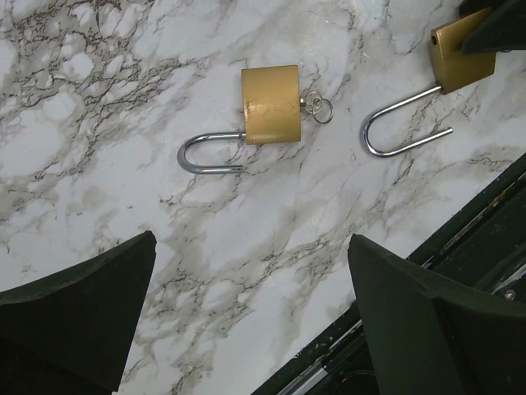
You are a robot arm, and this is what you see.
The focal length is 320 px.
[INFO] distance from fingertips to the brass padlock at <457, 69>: 248 mm
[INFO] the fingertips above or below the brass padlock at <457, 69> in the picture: below
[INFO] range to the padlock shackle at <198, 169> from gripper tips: 184 mm
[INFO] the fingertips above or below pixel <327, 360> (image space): above
